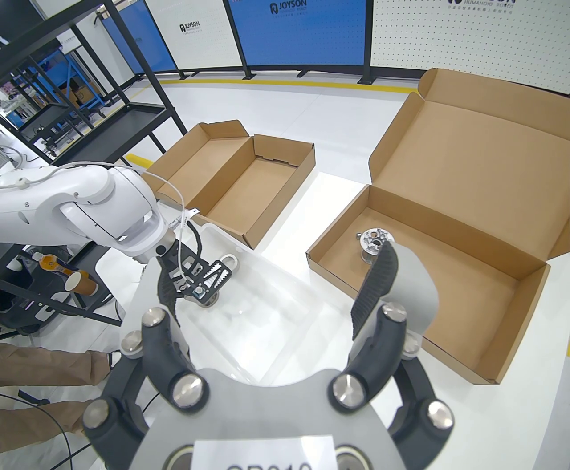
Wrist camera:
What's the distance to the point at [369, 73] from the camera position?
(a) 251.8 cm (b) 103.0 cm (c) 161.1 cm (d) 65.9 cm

(c) 161.1 cm

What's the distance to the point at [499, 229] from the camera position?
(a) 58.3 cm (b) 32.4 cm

(b) 32.4 cm

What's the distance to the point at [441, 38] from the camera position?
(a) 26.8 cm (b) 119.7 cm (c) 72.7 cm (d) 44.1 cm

(b) 119.7 cm

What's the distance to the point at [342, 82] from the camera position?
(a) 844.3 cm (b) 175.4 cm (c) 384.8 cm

(b) 175.4 cm

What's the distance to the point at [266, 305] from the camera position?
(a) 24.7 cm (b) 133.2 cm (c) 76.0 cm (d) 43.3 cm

(d) 43.3 cm

